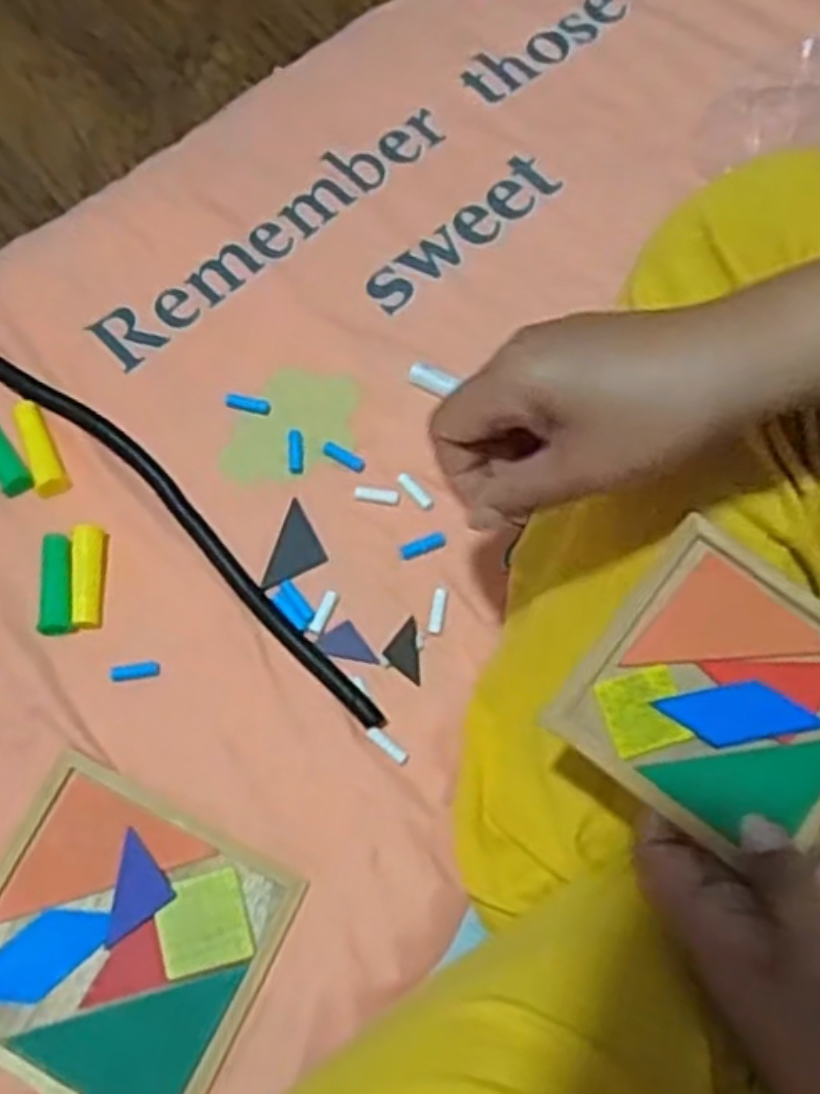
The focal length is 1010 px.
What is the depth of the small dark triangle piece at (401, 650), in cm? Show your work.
Edges: (411, 616), (411, 682)
Actual size ≈ 3.6 cm
Size in pixels = 682 - 616 = 66 px
Depth = focal length * actual size / size in pixels = 1010 * 3.6 / 66 = 55.1 cm
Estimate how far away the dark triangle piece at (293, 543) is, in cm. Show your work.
Edges: (260, 584), (325, 551)
Actual size ≈ 4.2 cm
Size in pixels = sqrt((325 - 260)^2 + (584 - 551)^2) = 73 px
Depth = focal length * actual size / size in pixels = 1010 * 4.2 / 73 = 58.1 cm
